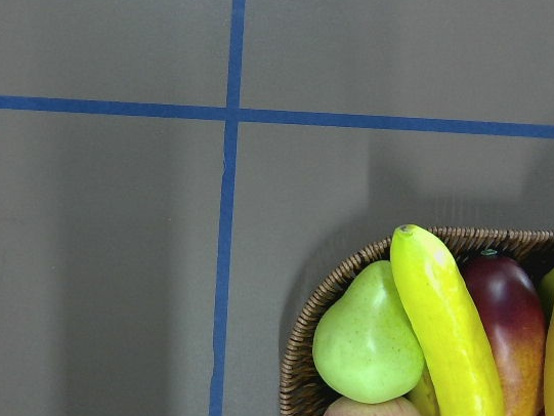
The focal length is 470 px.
width (the green pear @ column 368, row 339) (inches): 3
range the red apple @ column 509, row 326 to the green pear @ column 368, row 339 (inches): 4
the red apple @ column 509, row 326 longest dimension (inches): 4
